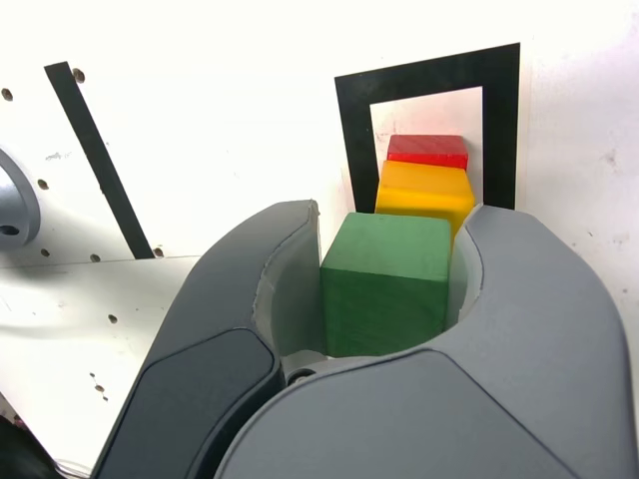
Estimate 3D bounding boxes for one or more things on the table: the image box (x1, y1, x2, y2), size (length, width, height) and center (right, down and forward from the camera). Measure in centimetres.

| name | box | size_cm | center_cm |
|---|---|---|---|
| red block | [386, 135, 468, 170] | [3.9, 0.8, 4.1] | [5.8, -5.1, 21.1] |

